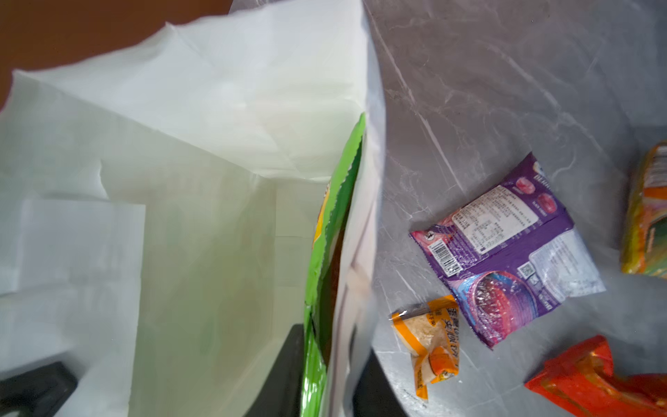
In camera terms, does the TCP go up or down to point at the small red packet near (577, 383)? Down.
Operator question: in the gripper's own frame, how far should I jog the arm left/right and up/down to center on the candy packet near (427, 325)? 11.7 centimeters to the right; 14.6 centimeters down.
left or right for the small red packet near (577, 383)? Right.
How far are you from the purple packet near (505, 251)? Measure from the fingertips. 22.7 centimeters.
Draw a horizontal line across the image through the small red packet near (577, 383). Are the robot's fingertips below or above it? Above.
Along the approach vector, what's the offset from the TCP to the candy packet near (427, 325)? 11.4 centimeters.
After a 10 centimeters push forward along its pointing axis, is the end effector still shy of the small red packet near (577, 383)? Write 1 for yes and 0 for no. 0
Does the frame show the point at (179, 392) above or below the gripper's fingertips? Below.
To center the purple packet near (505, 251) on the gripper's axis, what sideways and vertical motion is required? 18.1 centimeters to the right; 5.8 centimeters down.
